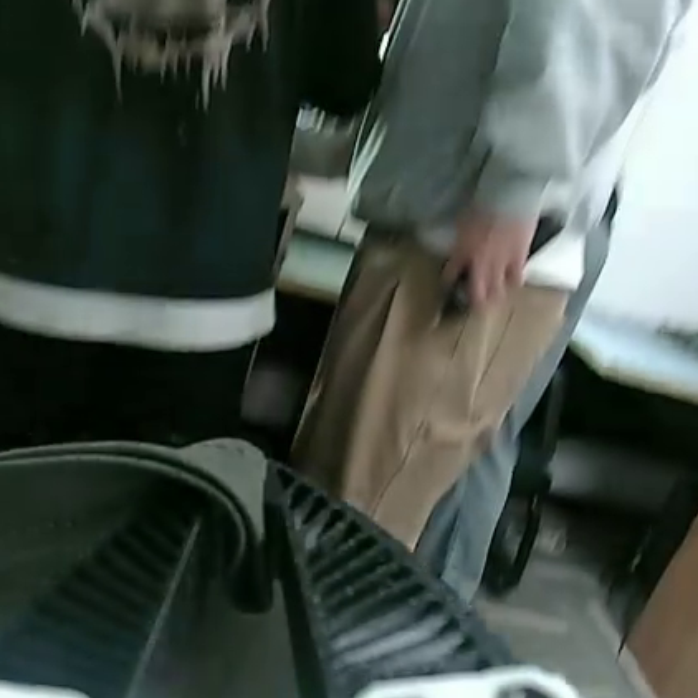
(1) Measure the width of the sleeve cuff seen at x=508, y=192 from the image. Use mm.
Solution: 48 millimeters.
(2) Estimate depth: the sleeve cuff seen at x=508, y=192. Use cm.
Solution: 81.3 centimeters.
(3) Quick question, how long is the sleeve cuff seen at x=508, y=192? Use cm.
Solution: 7.3 centimeters.
